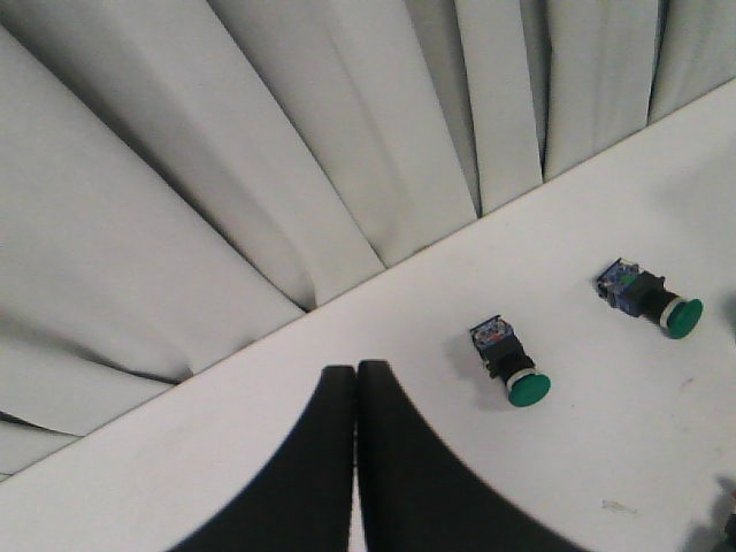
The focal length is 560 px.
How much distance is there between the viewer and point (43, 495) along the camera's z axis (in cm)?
59.9

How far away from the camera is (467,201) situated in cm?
56.7

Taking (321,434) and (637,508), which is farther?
(637,508)

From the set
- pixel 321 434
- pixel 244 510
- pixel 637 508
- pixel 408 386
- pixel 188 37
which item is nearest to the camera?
pixel 244 510

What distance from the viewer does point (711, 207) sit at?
1.740 ft

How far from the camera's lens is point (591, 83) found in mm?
508

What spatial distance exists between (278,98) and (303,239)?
0.439 ft

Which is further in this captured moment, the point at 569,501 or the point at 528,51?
the point at 528,51

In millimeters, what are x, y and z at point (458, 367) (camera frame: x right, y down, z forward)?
(82, 106, 513)

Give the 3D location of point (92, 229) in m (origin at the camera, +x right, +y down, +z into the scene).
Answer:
(-0.198, -0.015, 0.408)

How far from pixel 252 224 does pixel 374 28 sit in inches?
7.90

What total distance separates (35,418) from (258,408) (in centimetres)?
20.9

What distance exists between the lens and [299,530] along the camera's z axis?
6.3cm

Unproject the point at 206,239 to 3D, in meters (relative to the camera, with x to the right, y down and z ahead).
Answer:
(-0.134, -0.009, 0.467)

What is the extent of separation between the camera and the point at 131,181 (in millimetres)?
396

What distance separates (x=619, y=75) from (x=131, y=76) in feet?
1.353

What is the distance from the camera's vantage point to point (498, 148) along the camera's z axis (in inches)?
20.58

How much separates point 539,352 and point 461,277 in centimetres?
11.0

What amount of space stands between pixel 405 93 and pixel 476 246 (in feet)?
0.724

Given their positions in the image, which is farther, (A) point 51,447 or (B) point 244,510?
(A) point 51,447

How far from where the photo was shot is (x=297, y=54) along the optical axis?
391 mm

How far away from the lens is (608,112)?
0.552m

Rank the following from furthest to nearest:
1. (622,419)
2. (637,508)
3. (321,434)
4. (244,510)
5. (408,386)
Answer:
(408,386) → (622,419) → (637,508) → (321,434) → (244,510)
